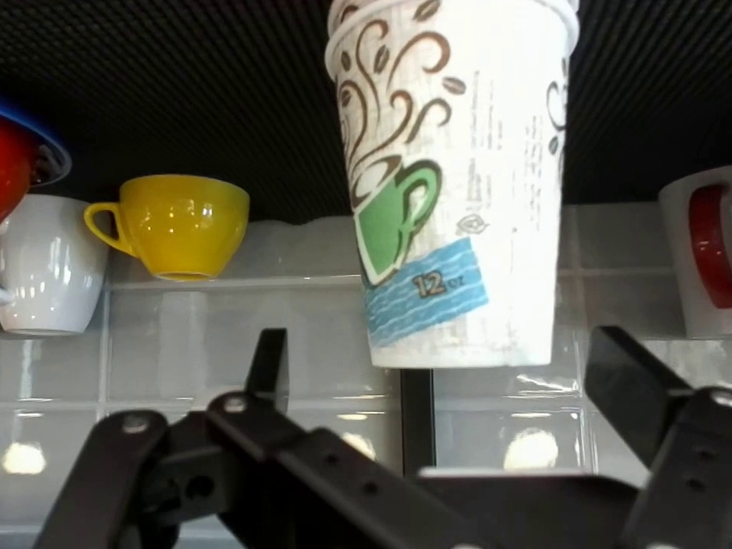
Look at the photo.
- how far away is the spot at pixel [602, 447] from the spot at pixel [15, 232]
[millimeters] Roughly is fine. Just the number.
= 471
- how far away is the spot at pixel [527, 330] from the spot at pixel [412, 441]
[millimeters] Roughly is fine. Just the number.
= 274
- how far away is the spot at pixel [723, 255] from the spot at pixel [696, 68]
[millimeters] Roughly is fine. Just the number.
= 154
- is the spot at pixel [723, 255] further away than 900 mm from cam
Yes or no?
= No.
